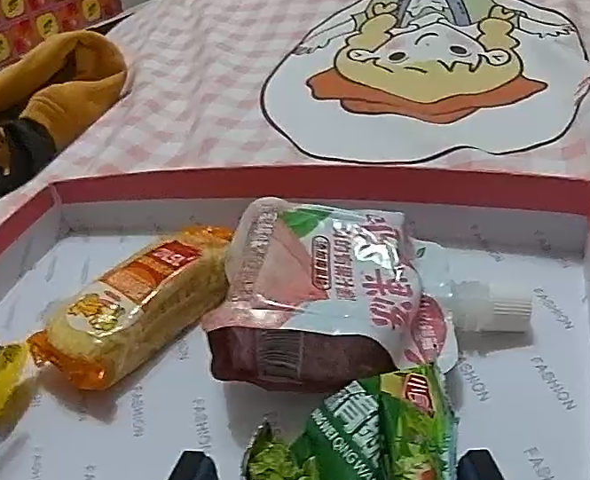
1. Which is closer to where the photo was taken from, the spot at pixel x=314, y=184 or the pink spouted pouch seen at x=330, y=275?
the pink spouted pouch seen at x=330, y=275
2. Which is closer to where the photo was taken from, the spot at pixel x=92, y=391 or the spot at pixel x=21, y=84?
the spot at pixel x=92, y=391
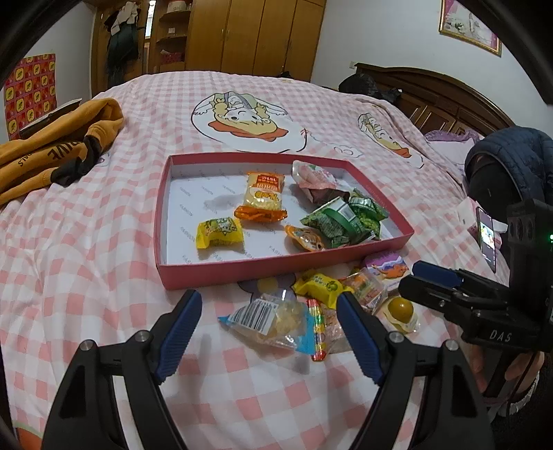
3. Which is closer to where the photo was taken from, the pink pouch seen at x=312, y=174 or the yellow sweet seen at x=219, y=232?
the yellow sweet
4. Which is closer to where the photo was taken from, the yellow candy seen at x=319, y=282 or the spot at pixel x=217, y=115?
the yellow candy seen at x=319, y=282
